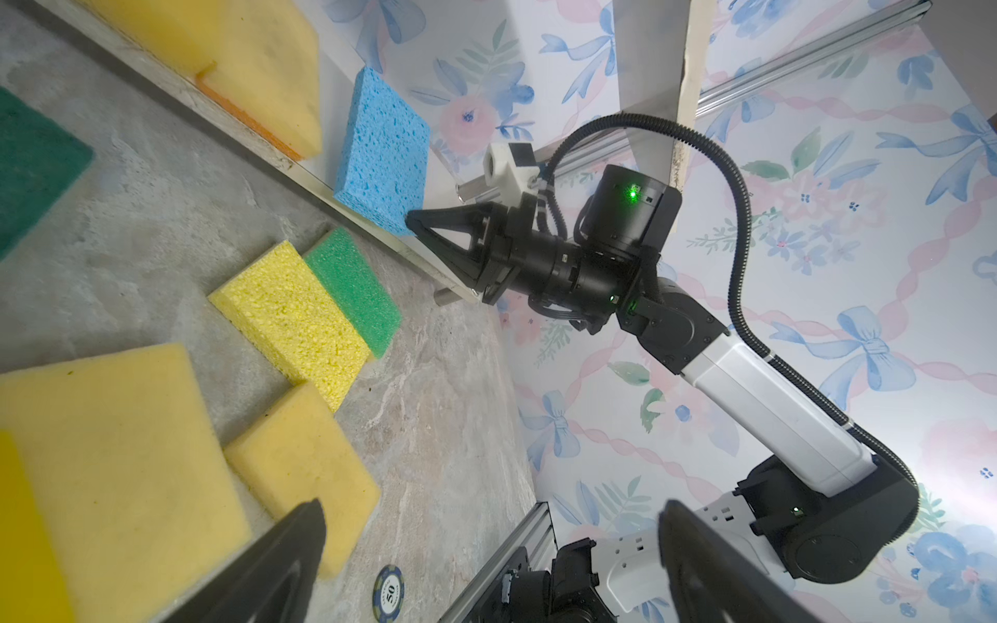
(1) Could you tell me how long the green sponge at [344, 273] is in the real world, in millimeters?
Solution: Probably 117 mm.
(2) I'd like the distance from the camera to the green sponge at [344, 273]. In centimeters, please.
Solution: The green sponge at [344, 273] sits about 34.4 cm away.
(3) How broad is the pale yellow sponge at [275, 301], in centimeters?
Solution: Close to 7.4 cm.
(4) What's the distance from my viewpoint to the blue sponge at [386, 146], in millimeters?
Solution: I'd estimate 298 mm.
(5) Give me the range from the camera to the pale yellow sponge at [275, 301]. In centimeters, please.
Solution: The depth is 26.9 cm.
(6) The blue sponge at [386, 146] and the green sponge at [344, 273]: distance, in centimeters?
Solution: I'd say 12.0 cm.
